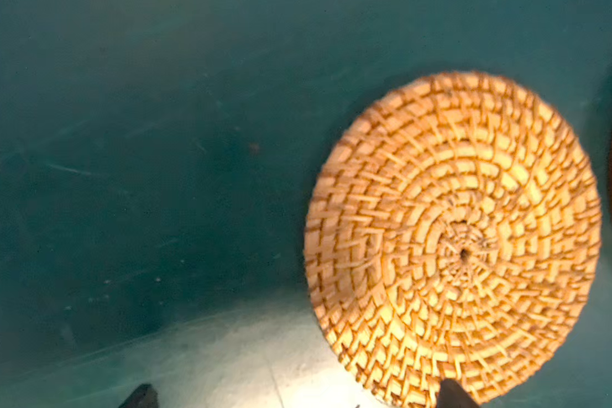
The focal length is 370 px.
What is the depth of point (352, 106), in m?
0.117
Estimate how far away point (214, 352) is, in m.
0.116
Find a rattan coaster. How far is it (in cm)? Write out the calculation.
Pixel: (455, 216)
Opposite edges: (418, 80), (487, 400)
Size in the image = √((487 - 418)² + (400 - 80)²) = 327 px
Physical size ≈ 10.6 cm
Depth = focal length × physical size / size in the image = 370 × 10.6 / 327 = 12.0 cm
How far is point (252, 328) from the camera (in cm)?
11.8
